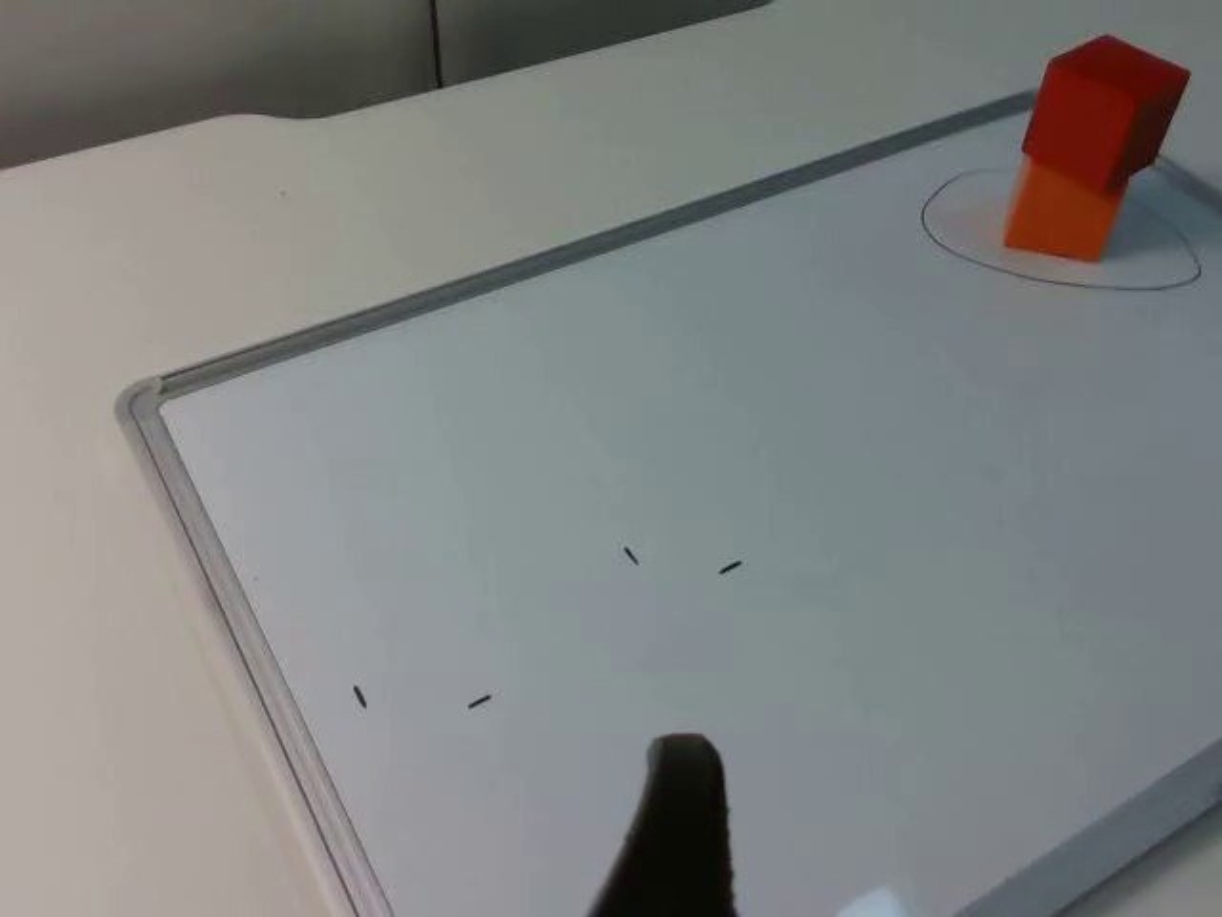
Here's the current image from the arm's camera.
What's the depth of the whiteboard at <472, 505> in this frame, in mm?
Maybe 509mm.
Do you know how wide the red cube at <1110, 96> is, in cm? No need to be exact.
It's about 7cm across.
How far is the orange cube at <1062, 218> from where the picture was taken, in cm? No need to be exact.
That's 62cm.
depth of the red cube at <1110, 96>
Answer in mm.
Somewhere near 563mm.
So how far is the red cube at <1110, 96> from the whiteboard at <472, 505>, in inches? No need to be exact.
~14in
